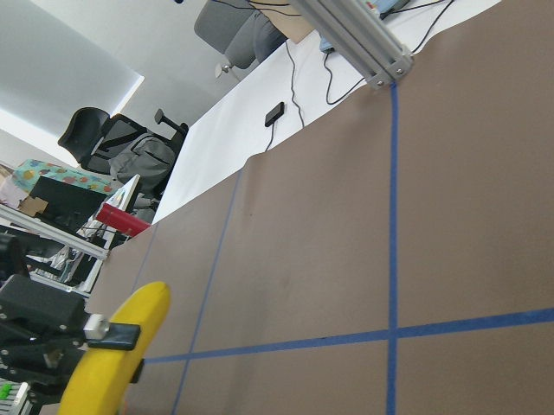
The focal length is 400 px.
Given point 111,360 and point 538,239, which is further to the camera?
point 111,360

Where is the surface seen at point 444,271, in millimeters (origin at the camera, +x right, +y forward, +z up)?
(123, 295, -49)

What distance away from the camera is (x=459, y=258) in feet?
0.959

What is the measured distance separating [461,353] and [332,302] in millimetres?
115

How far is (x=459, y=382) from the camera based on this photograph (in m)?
0.250

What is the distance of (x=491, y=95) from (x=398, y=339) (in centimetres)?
22.6

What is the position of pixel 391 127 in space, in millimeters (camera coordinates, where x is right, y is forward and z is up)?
(119, 414, 81)

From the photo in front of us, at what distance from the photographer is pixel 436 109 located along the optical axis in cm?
38.4

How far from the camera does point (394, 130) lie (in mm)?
407

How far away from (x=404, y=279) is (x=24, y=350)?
30.7 centimetres

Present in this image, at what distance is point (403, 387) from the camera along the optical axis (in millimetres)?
271

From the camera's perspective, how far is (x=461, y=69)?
0.390 meters

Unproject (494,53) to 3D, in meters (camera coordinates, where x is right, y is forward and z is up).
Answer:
(0.203, 0.371, 0.143)

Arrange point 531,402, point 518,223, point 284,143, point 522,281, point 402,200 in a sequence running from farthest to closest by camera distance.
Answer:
1. point 284,143
2. point 402,200
3. point 518,223
4. point 522,281
5. point 531,402

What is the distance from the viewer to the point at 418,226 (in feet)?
1.077

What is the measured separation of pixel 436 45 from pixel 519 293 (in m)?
0.297

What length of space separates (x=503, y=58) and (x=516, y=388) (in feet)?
0.927

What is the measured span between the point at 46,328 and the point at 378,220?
286 millimetres

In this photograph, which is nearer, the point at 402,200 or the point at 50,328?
the point at 50,328

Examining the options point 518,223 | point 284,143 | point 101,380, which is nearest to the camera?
point 518,223

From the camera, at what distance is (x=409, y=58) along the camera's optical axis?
0.446 m

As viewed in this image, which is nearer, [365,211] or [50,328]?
[50,328]

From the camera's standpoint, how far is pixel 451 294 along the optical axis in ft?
0.927
